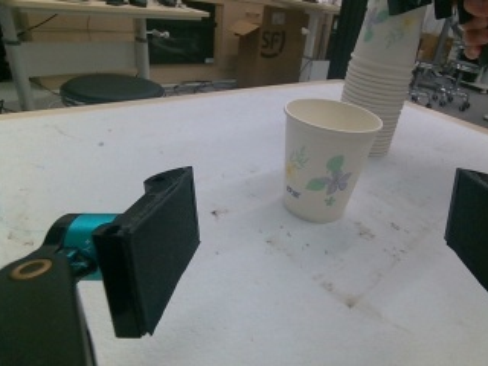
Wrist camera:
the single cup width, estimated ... 5.8 centimetres
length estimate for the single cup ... 9.8 centimetres
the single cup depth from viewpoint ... 22.9 centimetres
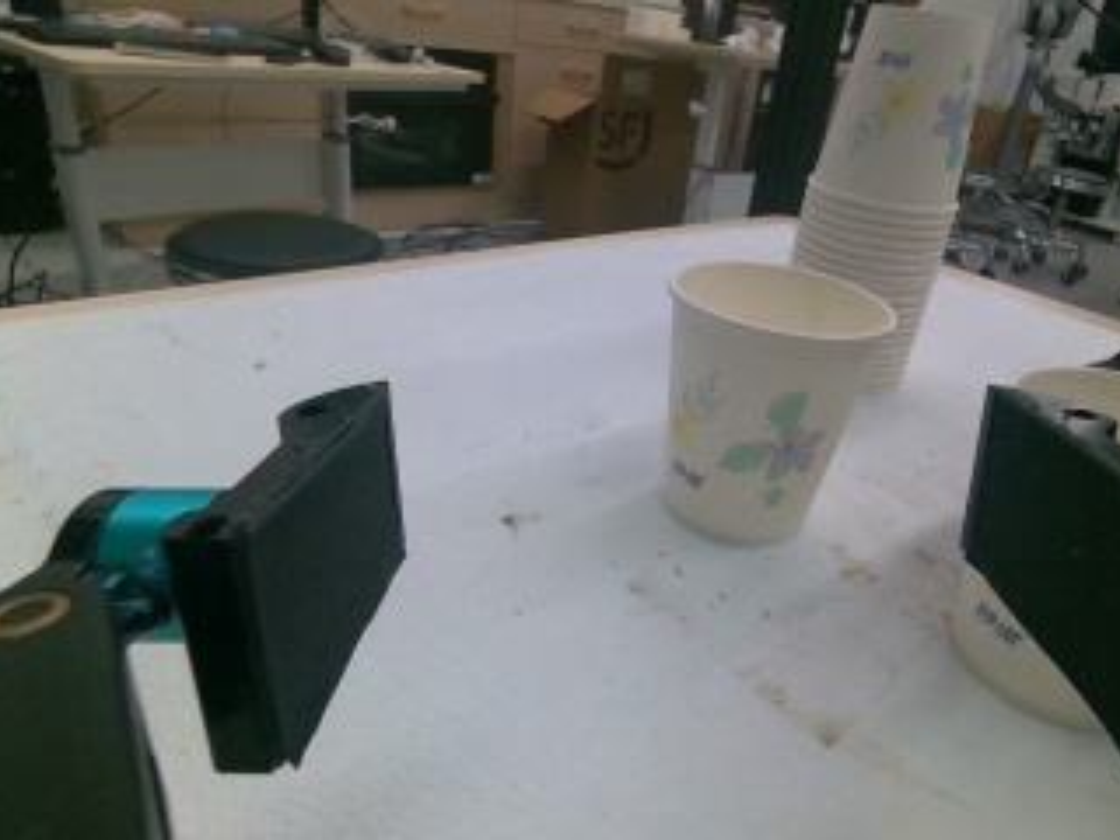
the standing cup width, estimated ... 5.7 centimetres
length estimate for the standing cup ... 9.9 centimetres
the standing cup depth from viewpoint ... 22.9 centimetres
